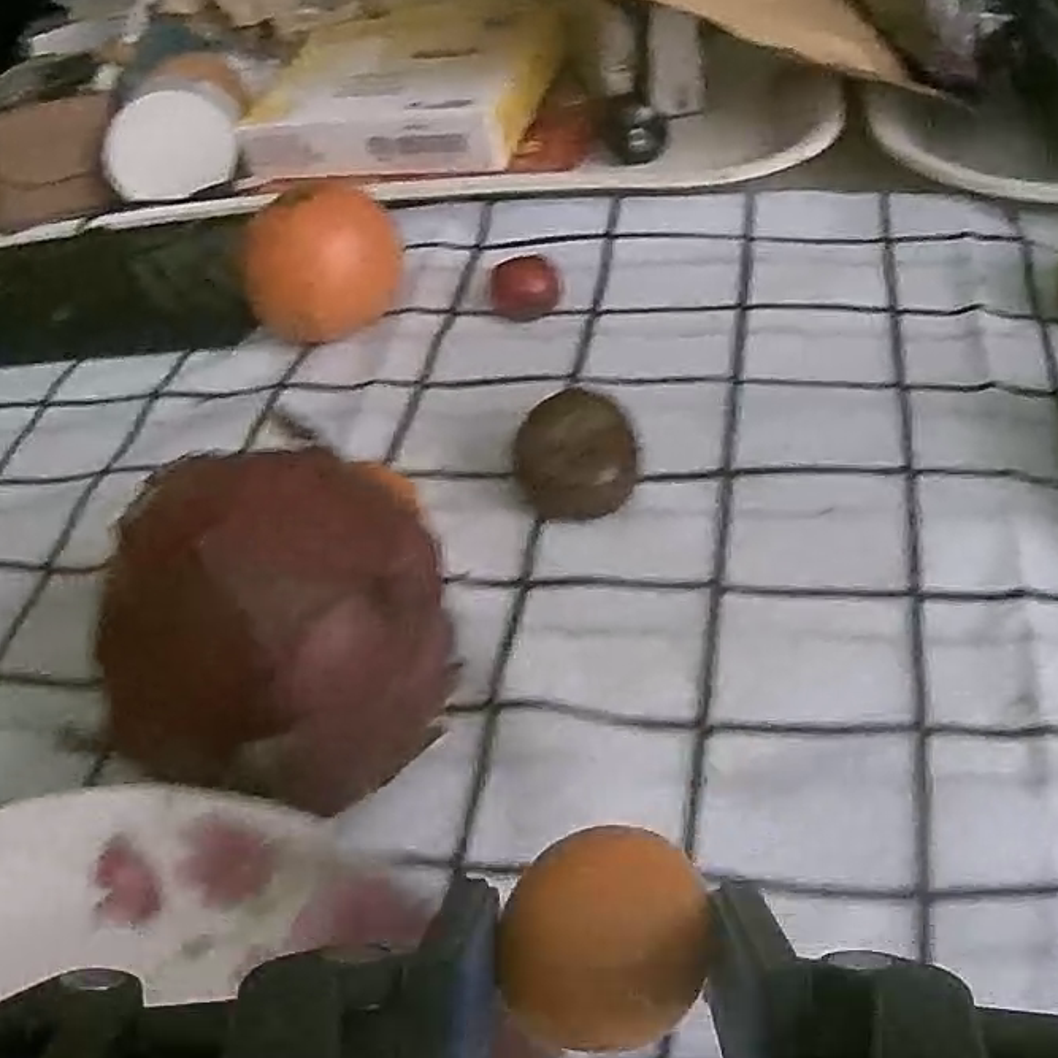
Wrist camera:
Imagine someone sliding the small orange fruit at pixel (322, 259) over to the small red fruit at pixel (525, 287). Right or left, in the image?
=> Right
Is the small orange fruit at pixel (322, 259) too wide to grasp if the fingers open to 0.09 m? (yes/no)
=> No
Which way along the image's horizontal axis does the small red fruit at pixel (525, 287) need to go to meet the black grid? Reply with left or right.
=> Right
Take the black grid as the reference point: in the frame, is the small red fruit at pixel (525, 287) up or down from it?
=> Up
If the robot picked up the small orange fruit at pixel (322, 259) and carried it over to the black grid, would it move up or down in the image?
=> Down
